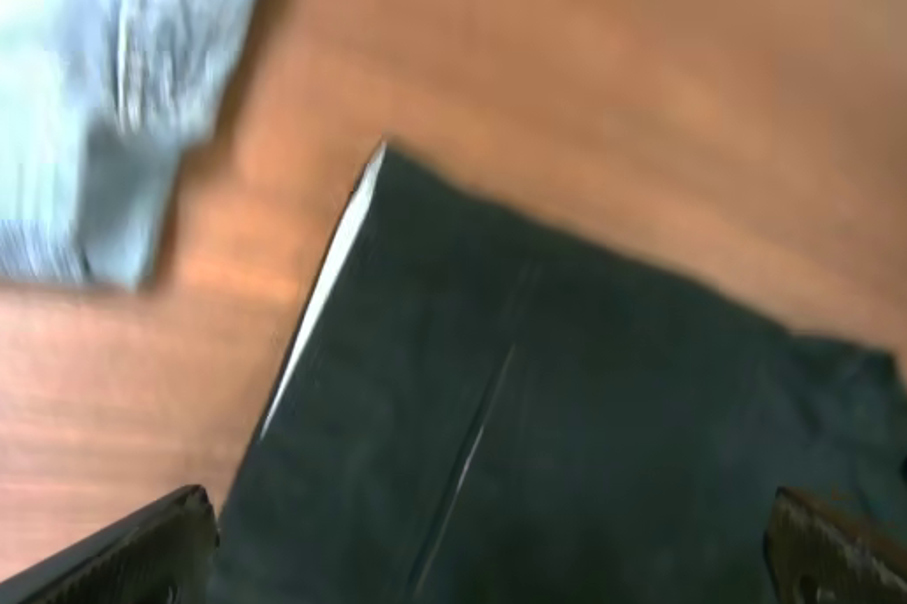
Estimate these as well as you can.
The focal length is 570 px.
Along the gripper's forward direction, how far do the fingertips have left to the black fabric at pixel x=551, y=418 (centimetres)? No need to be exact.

19 centimetres.

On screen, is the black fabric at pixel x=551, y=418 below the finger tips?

No.

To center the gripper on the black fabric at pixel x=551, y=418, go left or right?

Right.

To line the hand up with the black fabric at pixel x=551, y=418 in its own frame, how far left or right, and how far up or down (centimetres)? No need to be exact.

3 centimetres to the right, 12 centimetres down.

